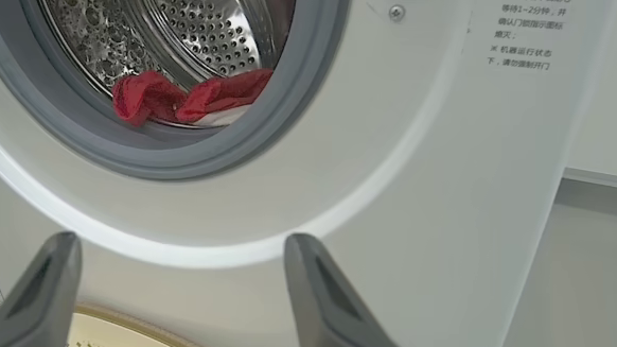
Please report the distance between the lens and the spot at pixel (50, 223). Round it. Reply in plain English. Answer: In camera coordinates, the spot at pixel (50, 223) has a depth of 18 inches.
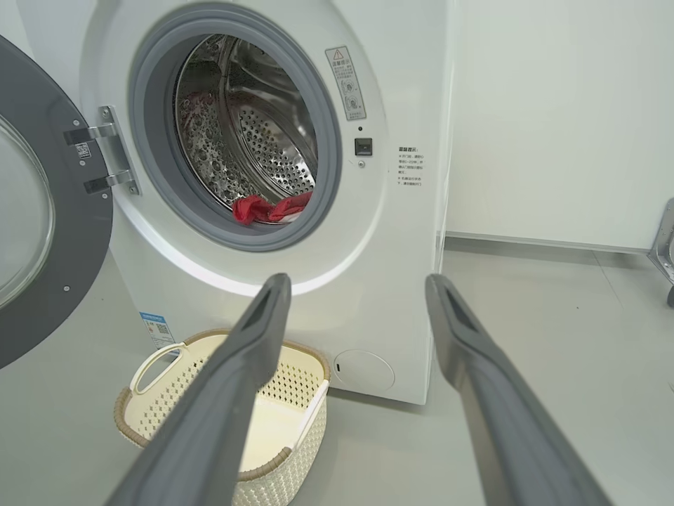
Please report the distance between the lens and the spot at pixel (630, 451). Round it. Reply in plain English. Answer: In camera coordinates, the spot at pixel (630, 451) has a depth of 19 inches.
